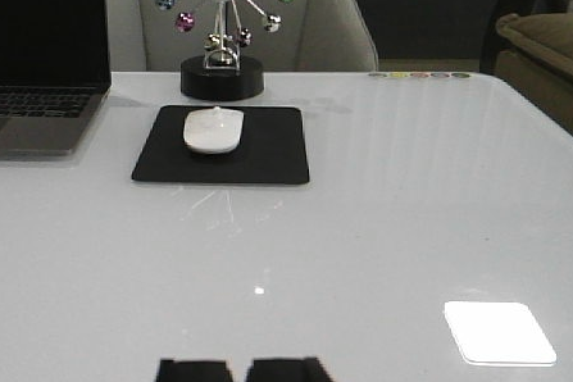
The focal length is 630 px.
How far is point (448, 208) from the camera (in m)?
0.532
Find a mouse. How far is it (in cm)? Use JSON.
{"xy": [212, 132], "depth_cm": 61.8}
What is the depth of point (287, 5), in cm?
97.2
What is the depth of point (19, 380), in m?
0.353
